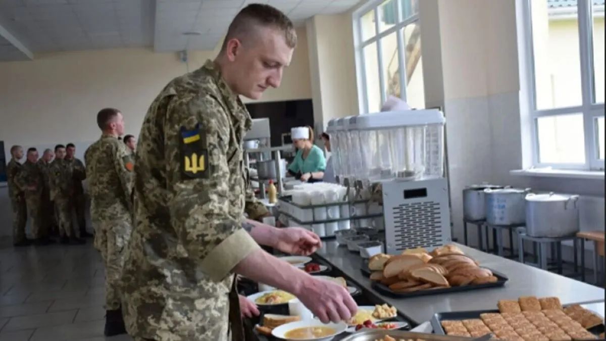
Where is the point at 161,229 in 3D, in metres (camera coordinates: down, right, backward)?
(0.14, -0.33, -1.54)

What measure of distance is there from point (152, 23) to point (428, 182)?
24.9 ft

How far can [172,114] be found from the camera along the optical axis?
1410 mm

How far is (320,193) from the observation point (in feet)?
10.2

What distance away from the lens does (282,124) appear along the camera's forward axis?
452 inches

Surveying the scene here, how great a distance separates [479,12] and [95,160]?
4.22 m

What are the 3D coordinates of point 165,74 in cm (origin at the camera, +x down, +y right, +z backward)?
(-169, -240, -1133)

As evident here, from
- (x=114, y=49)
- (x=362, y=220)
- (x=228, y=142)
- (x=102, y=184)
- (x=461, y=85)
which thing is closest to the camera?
(x=228, y=142)

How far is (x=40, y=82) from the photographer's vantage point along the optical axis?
436 inches

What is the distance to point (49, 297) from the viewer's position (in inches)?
248

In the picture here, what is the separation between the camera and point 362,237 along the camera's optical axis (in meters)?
2.74

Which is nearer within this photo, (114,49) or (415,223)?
(415,223)

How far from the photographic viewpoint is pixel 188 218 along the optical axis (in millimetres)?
1301

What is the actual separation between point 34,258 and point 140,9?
367 centimetres

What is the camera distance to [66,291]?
21.4ft

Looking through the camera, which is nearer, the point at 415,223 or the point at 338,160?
the point at 415,223

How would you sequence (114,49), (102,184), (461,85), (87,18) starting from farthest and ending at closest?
(114,49), (87,18), (461,85), (102,184)

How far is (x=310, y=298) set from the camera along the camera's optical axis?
4.19ft

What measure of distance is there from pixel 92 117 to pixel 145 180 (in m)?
10.2

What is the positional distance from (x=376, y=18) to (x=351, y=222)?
6.91m

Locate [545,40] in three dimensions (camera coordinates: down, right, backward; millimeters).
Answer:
(-1224, 2280, -6090)

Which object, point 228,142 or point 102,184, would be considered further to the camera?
point 102,184

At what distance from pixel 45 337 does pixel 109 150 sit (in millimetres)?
1555
